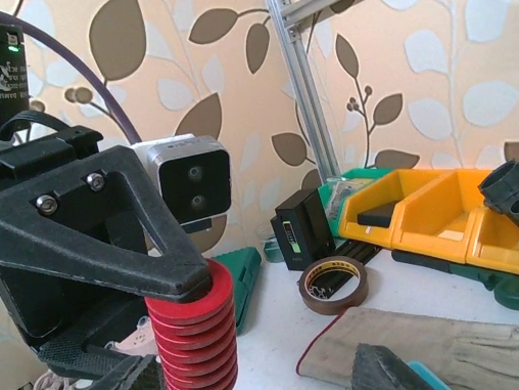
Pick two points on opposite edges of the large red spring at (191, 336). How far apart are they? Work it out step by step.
True size ≈ 2.7 cm
Endpoints: (158, 344), (235, 326)
Size in the image = √((235 - 158)² + (344 - 326)²) = 79 px
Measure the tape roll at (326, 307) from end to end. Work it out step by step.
True size ≈ 9.8 cm
Endpoints: (301, 296), (366, 274)
Size in the image = √((366 - 301)² + (296 - 274)²) = 69 px
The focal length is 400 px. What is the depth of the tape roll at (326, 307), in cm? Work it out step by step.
Depth = focal length · true size / size in the image = 400 · 9.8 / 69 = 56.8 cm
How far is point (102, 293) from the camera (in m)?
0.197
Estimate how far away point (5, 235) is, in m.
0.133
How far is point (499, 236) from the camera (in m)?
0.505
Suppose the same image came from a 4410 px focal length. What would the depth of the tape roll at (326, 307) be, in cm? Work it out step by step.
Depth = focal length · true size / size in the image = 4410 · 9.8 / 69 = 626.3 cm
